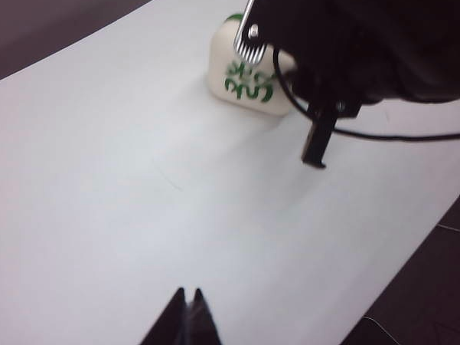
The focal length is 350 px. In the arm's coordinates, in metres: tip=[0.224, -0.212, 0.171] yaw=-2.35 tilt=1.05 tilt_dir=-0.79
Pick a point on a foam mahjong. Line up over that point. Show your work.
Foam mahjong: at (235, 73)
Spot straight below the gripper: below the image
Gap right in the image ≈ 0.023 m
Gap up in the image ≈ 0.239 m
Image right, in the arm's axes = (cos(yaw), sin(yaw)) = (cos(-2.35), sin(-2.35)) = (-0.703, -0.711)
Image up, in the arm's axes = (-sin(yaw), cos(yaw)) = (0.711, -0.703)
Move = gap right × image right + gap up × image up = 0.023 × (-0.703, -0.711) + 0.239 × (0.711, -0.703) = (0.154, -0.184) m
Goal = tip + move = (0.224, -0.212) + (0.154, -0.184) = (0.378, -0.396) m
Distance to move = √(0.154² + (-0.184)²) = 0.240 m
Already lined up (within 0.02 m)? 0.240 ≥ 0.02, so no
